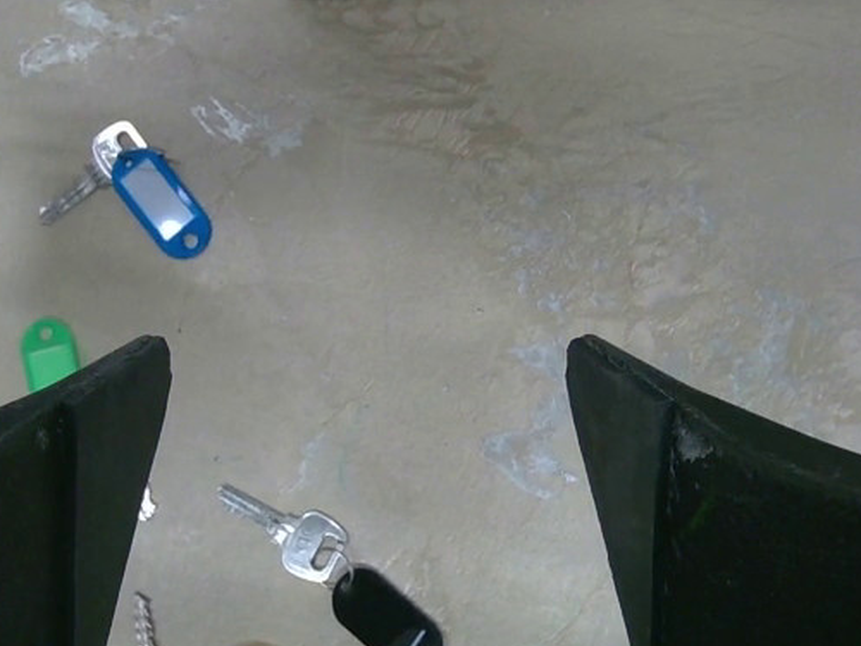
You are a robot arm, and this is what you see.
Q1. Which of the blue-tagged key near 150,188 or the black-tagged key near 372,610 does not have the other one to its left, from the camera's view?
1. the blue-tagged key
2. the black-tagged key
A1. 1

Q2. Cropping steadily from the left border, which object starts losing pixels first: the black-tagged key near 372,610 or the green-tagged key near 47,348?
1. the black-tagged key
2. the green-tagged key
A2. 2

Q3. With scissors working up from the picture's bottom, which of the green-tagged key near 47,348 or the black-tagged key near 372,610 do they reach first?
1. the black-tagged key
2. the green-tagged key
A3. 1

Q4. If the arm jogs its gripper a bit to the right in the camera image, does that move it toward or away from the green-tagged key near 47,348?
1. away from
2. toward
A4. 1

